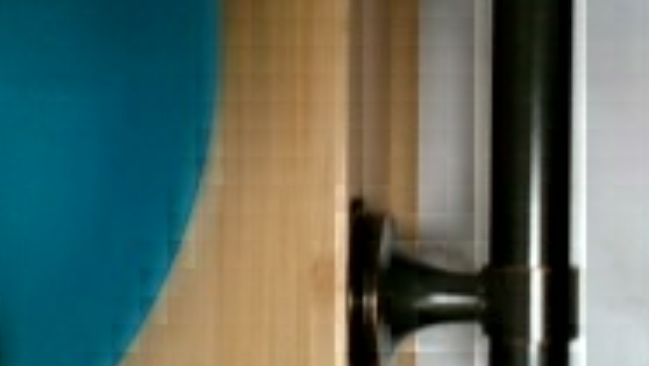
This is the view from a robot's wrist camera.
depth reading for the spot at pixel (x=584, y=106) (centimeters) = 36
camera-nearest of the spot at pixel (x=5, y=249) and the spot at pixel (x=392, y=176) = spot at pixel (x=5, y=249)
the spot at pixel (x=130, y=322) depth value (centimeters) = 23
the spot at pixel (x=113, y=15) depth from viewpoint (centimeters) = 24
